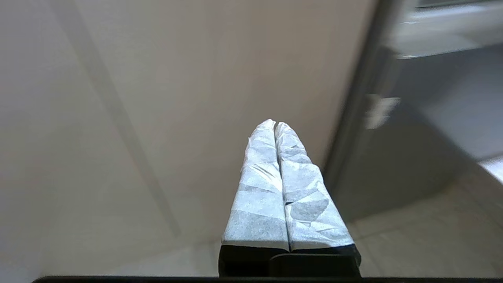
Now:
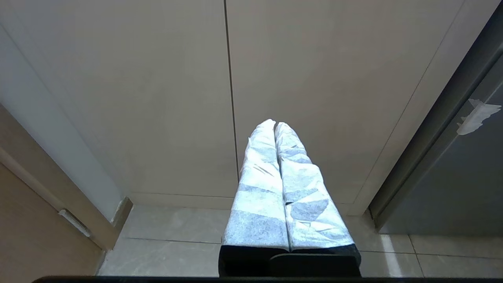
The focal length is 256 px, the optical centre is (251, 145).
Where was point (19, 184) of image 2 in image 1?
out of view
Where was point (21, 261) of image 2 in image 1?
out of view
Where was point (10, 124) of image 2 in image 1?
out of view
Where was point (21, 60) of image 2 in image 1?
out of view
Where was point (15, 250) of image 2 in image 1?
out of view
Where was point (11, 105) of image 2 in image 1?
out of view
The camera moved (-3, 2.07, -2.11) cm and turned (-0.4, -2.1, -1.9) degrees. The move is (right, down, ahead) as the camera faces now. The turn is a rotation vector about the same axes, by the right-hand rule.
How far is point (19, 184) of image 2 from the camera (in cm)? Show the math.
Match in image 1: out of view, so can't triangulate
Depth: about 60.7 cm
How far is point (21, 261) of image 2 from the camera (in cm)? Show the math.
Match in image 1: out of view, so can't triangulate
Depth: about 60.8 cm
